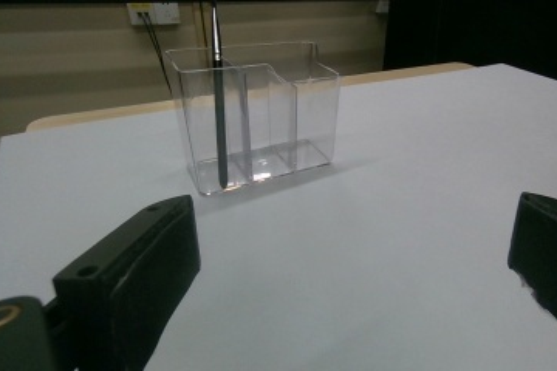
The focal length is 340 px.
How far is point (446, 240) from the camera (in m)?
0.25
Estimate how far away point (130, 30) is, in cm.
120.7
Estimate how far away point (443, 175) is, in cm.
32.0
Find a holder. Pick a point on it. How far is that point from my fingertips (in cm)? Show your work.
Where the fingertips would meet: pixel (349, 207), depth: about 11.4 cm
Holder: pixel (276, 84), depth: about 25.0 cm
Forward = object depth - fingertip depth = 25.0 - 11.4 = 13.6 cm
Right of the fingertips: about -4.3 cm
Down from the fingertips: about -8.3 cm
Total distance = sqrt(forward^2 + right^2 + down^2) = sqrt(13.6^2 + (-4.3)^2 + (-8.3)^2) = 16.5 cm
